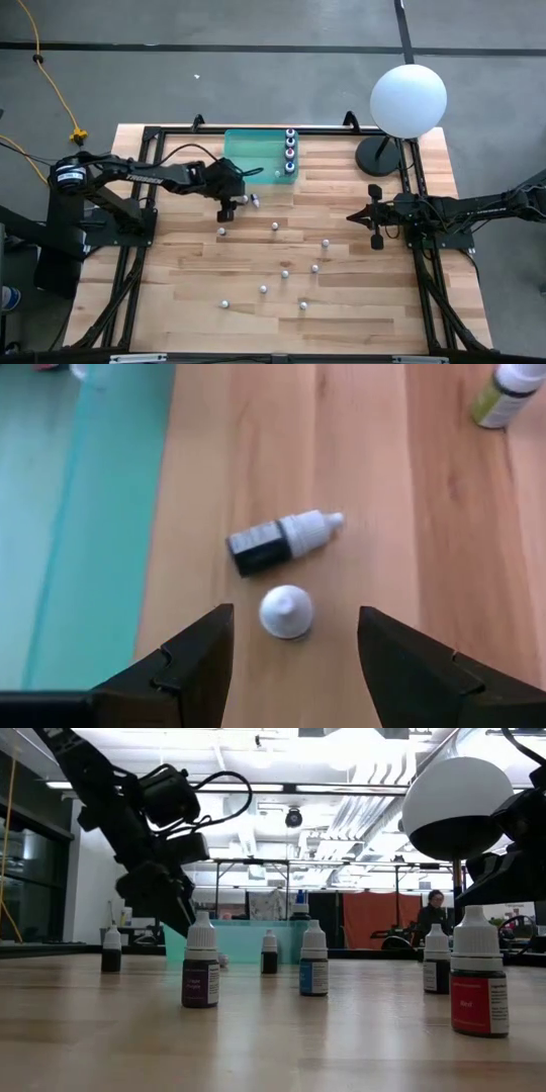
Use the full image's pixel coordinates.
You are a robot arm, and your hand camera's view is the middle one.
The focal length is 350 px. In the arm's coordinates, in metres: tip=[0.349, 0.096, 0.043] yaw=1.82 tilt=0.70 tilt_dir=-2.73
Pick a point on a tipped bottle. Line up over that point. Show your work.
Tipped bottle: at (283, 543)
Where the gripper would land: (306, 639)
Error right in the picture ≈ -0.008 m
Error up in the picture ≈ 0.034 m
Picture right, in the arm's axes = (cos(yaw), sin(yaw)) = (cos(1.82), sin(1.82)) = (-0.247, 0.969)
Picture up, in the arm's axes = (-sin(yaw), cos(yaw)) = (-0.969, -0.247)
Move = error right × picture right + error up × picture up = -0.008 × (-0.247, 0.969) + 0.034 × (-0.969, -0.247) = (-0.031, -0.016) m
Target = tip + move = (0.349, 0.096) + (-0.031, -0.016) = (0.318, 0.080) m
Length of the move = √((-0.031)² + (-0.016)²) = 0.035 m
Lined up before moving (within 0.02 m)? 0.035 ≥ 0.02, so no
